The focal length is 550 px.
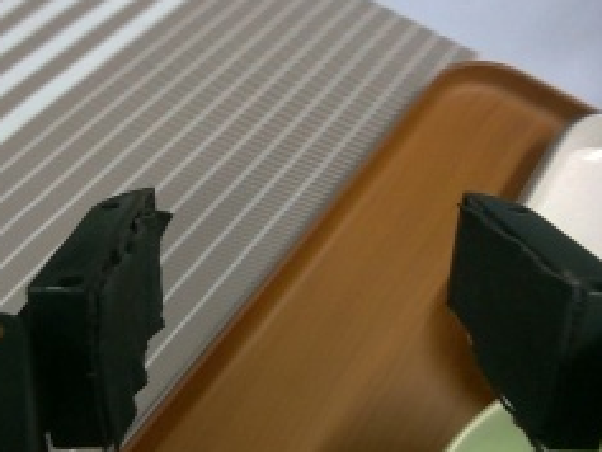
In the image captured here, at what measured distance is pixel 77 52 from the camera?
0.910 ft

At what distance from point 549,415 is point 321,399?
5.40 inches

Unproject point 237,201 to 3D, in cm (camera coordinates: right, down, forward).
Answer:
(-2.9, -1.1, 24.6)

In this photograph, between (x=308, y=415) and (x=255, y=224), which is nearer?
(x=308, y=415)

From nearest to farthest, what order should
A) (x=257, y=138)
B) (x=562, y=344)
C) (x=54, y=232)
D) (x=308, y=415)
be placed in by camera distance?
(x=562, y=344), (x=308, y=415), (x=54, y=232), (x=257, y=138)

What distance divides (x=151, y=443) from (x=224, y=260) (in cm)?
7.7

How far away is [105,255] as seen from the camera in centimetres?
7.8

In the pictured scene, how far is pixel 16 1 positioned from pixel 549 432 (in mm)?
324

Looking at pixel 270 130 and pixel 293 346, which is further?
pixel 270 130

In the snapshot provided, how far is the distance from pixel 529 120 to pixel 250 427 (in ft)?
0.662

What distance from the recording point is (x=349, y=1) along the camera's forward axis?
317 millimetres

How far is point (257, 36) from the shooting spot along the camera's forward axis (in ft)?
0.970

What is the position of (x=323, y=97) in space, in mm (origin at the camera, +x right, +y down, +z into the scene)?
(11, -65, 280)

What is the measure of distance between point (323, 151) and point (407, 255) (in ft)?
0.209

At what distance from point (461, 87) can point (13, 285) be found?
9.13 inches

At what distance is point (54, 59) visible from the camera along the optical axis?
0.273 meters

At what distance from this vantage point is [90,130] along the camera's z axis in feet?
0.838

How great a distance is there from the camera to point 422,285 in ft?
0.771

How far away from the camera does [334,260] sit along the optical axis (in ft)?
0.772

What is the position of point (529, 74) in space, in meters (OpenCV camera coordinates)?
(0.115, -0.076, 0.285)

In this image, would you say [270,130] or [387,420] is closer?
[387,420]

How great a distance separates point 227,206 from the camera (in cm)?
24.4

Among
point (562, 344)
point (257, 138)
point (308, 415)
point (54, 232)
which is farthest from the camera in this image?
point (257, 138)
